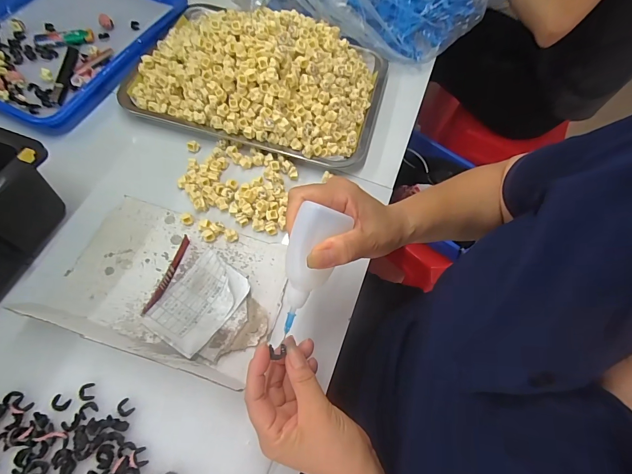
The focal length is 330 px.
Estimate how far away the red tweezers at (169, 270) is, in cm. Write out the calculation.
Edges: (188, 237), (144, 315)
Actual size across the line of sight: about 10.0 cm
Size in the image = sqrt((188 - 144)^2 + (315 - 237)^2) = 90 px
Distance from the camera = focal length * actual size / size in the image = 330 * 10.0 / 90 = 36.7 cm
